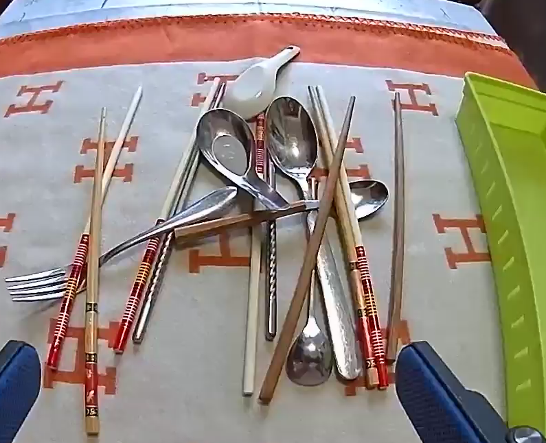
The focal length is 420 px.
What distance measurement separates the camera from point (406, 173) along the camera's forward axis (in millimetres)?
314

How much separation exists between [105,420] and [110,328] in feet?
0.182

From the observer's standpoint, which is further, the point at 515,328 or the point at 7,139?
the point at 7,139

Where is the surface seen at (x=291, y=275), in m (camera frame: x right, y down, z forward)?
(0.012, 0.033, 0.259)

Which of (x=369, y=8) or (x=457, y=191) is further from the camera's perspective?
(x=369, y=8)

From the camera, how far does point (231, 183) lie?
294 millimetres

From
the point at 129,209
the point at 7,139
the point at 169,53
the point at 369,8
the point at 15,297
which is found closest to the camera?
the point at 15,297

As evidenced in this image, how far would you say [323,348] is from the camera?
0.233 m

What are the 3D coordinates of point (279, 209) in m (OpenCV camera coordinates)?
(0.004, -0.008, 0.270)

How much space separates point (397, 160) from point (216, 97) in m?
0.155

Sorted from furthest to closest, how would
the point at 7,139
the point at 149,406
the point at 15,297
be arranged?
the point at 7,139 → the point at 15,297 → the point at 149,406

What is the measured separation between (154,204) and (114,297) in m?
0.072

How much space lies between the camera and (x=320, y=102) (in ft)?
1.096

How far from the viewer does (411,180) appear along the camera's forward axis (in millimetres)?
311

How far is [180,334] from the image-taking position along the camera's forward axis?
9.15 inches

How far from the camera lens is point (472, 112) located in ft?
1.033

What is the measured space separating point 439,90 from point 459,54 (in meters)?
0.091

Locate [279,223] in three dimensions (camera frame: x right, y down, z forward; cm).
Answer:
(0.4, 0.1, 27.9)

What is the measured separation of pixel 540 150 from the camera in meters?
0.348

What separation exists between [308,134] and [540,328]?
0.205 metres

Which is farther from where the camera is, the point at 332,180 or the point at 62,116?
the point at 62,116

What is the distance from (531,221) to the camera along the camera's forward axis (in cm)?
29.9

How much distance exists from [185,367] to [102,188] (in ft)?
0.459
